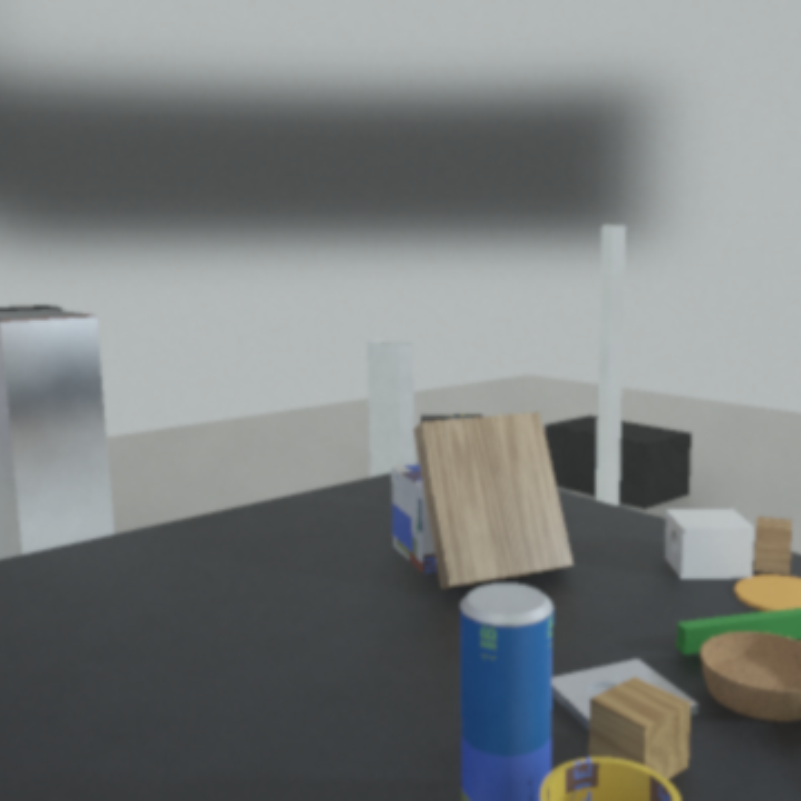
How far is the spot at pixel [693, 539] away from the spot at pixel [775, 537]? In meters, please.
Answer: approx. 0.090m
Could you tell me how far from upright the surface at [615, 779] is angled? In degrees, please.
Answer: approx. 1 degree
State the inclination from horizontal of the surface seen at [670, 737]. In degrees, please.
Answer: approx. 90 degrees
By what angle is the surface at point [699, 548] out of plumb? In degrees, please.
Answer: approx. 0 degrees
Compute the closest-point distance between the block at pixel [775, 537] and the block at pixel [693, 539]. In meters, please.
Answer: approx. 0.010m
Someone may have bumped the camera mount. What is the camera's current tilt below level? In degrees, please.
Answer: approx. 10 degrees
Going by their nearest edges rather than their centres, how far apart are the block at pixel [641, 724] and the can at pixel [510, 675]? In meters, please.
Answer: approx. 0.047m
